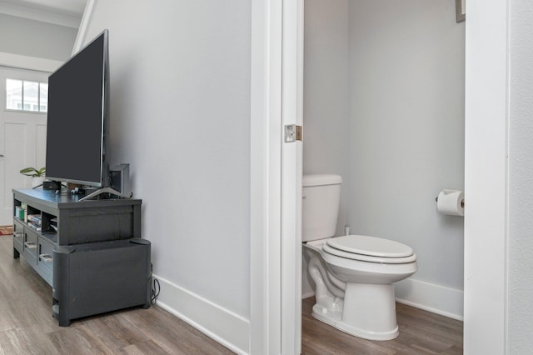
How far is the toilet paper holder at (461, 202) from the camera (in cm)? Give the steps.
Endpoints: (435, 197), (464, 203)
Real size ≈ 14.8 cm
Size in the image = sqrt((464 - 435)^2 + (203 - 197)^2) = 30 px
Focal length ≈ 400 px
Distance from the camera = focal length * real size / size in the image = 400 * 14.8 / 30 = 197.3 cm
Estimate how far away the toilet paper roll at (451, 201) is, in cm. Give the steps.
Endpoints: (435, 202), (464, 202)
Real size ≈ 13.9 cm
Size in the image = 464 - 435 = 29 px
Distance from the camera = focal length * real size / size in the image = 400 * 13.9 / 29 = 191.7 cm
